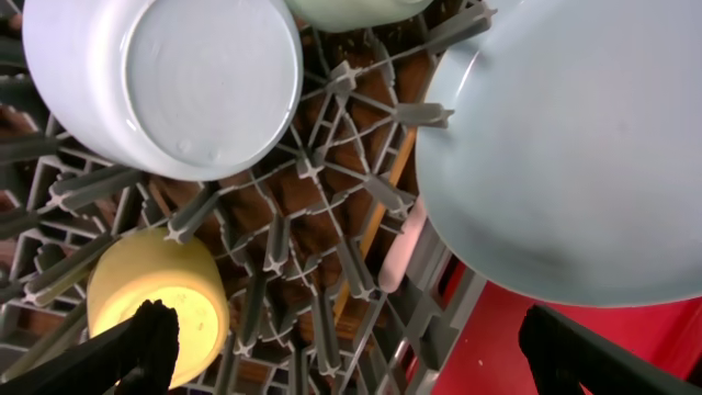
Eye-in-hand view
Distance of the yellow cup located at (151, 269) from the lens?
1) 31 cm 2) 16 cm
2)
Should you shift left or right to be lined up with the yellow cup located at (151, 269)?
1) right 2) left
2)
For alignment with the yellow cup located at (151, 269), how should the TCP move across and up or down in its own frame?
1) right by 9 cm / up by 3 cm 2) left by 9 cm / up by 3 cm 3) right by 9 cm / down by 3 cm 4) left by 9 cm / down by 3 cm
4)
